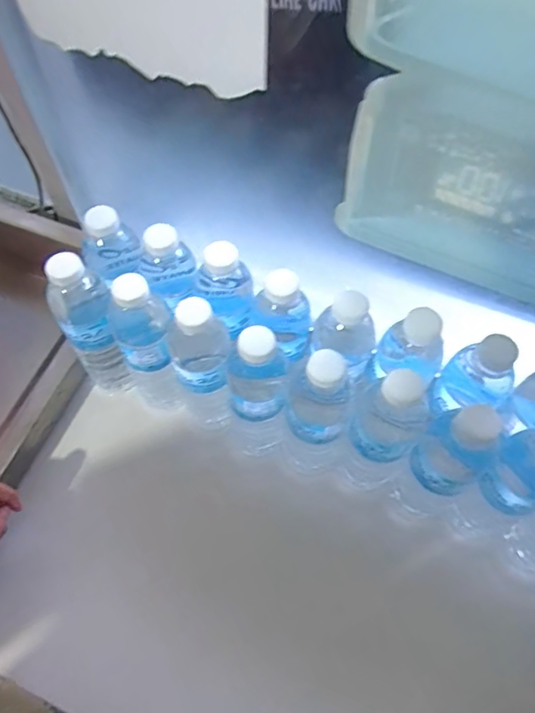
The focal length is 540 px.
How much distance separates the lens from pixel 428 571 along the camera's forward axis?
55.2 cm

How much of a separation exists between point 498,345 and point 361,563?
27.3cm

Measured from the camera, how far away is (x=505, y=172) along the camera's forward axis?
36.8 centimetres

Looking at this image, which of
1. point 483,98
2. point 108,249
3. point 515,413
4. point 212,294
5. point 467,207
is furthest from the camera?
point 108,249

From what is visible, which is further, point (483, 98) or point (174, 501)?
point (174, 501)

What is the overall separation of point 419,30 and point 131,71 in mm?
226

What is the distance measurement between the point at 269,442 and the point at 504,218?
337 mm

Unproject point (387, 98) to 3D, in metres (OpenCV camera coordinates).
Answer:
(0.078, -0.169, 0.359)

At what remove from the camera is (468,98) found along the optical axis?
340 mm

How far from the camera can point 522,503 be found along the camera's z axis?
1.491ft

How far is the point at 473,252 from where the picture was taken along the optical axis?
0.439m

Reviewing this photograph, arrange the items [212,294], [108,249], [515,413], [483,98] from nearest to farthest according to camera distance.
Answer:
[483,98] → [515,413] → [212,294] → [108,249]

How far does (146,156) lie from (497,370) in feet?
1.173

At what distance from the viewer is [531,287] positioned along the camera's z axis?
442 mm

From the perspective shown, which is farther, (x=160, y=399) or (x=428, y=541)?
(x=160, y=399)

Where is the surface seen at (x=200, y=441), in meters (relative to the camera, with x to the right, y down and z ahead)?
(-0.077, 0.099, 0.619)

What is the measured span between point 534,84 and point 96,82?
1.077 feet

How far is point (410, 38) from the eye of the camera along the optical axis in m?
0.327

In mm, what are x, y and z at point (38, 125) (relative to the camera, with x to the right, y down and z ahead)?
(-226, -226, 530)

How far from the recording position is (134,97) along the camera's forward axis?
437mm

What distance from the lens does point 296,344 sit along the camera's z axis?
52.2 cm

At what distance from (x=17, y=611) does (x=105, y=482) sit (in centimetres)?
15.0

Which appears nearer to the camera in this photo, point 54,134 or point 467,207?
point 467,207
